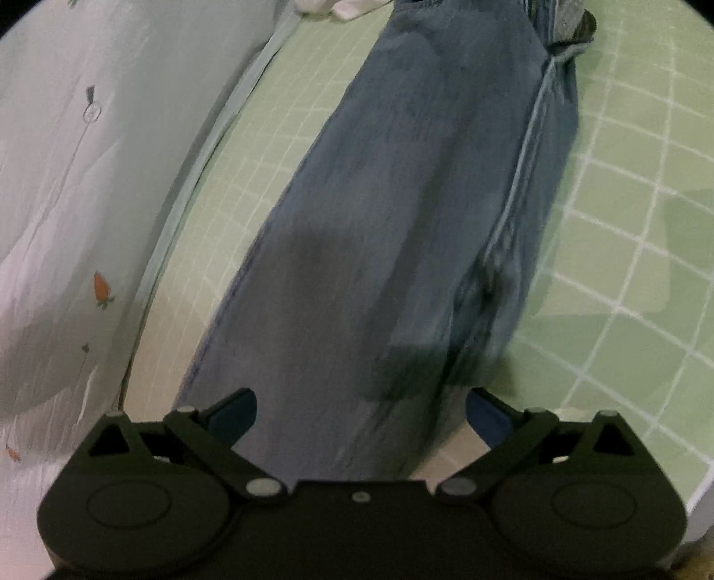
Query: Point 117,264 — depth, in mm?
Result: Close to 398 mm.
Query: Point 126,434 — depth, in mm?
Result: Close to 64 mm.
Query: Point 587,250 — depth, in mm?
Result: Close to 134 mm.
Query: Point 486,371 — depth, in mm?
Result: Close to 153 mm.
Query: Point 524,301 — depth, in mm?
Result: Close to 148 mm.
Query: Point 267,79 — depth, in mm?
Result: Close to 409 mm.
